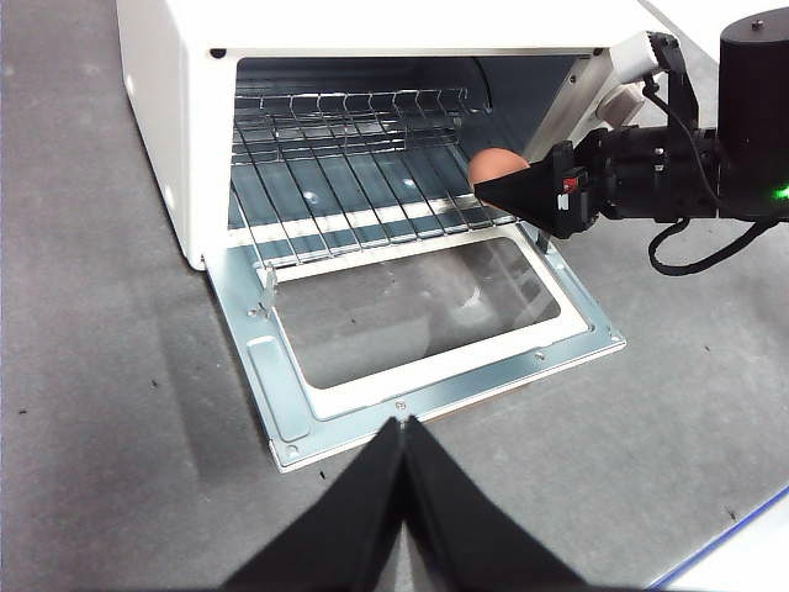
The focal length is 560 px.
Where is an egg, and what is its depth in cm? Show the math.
Position in the image: (491, 163)
Opposite edges: (468, 171), (518, 154)
Size in pixels = sqrt((518 - 468)^2 + (171 - 154)^2) = 53 px
True size ≈ 4.1 cm
Distance = focal length * true size / size in pixels = 560 * 4.1 / 53 = 43.3 cm
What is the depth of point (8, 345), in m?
0.349
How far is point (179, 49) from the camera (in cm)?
27.1
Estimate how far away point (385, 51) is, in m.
0.306
